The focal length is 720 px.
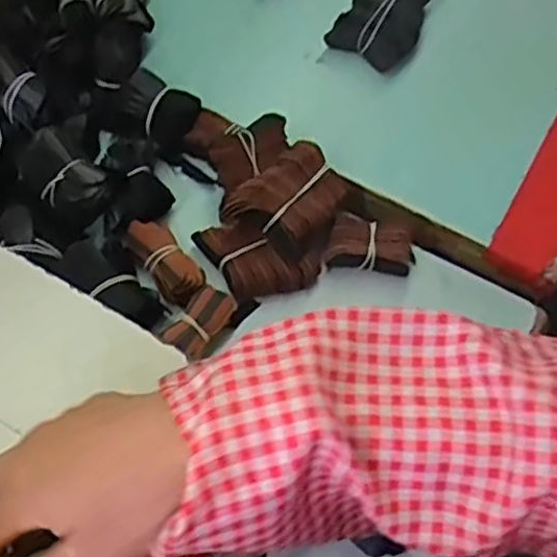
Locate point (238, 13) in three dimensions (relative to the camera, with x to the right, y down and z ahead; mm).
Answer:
(-42, -269, 736)

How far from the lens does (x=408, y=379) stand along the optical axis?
1.011 feet

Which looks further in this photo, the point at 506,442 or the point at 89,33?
the point at 89,33

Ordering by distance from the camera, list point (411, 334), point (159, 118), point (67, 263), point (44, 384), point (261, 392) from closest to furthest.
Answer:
point (261, 392) → point (411, 334) → point (44, 384) → point (67, 263) → point (159, 118)

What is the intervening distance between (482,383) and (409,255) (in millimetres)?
321

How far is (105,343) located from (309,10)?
413 millimetres

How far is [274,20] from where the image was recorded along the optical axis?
708 millimetres

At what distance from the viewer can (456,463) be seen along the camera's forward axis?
0.968 feet

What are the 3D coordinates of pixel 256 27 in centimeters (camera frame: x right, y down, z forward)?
(-2.4, -25.1, 72.8)

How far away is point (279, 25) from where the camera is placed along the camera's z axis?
0.706 meters

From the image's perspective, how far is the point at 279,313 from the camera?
1.934 feet

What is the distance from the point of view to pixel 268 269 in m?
0.574

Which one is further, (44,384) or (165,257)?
(165,257)

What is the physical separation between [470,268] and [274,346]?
36.0cm

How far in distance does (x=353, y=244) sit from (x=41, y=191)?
0.819ft

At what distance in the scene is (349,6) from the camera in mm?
673

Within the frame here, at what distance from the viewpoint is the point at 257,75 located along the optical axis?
74.4 centimetres

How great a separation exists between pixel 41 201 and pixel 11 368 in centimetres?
18.2

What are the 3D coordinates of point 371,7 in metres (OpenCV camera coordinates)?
(0.082, -0.243, 0.668)

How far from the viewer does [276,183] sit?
0.567 metres

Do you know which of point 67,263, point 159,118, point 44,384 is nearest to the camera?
point 44,384

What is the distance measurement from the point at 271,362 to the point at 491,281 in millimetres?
374

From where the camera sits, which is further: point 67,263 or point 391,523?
point 67,263
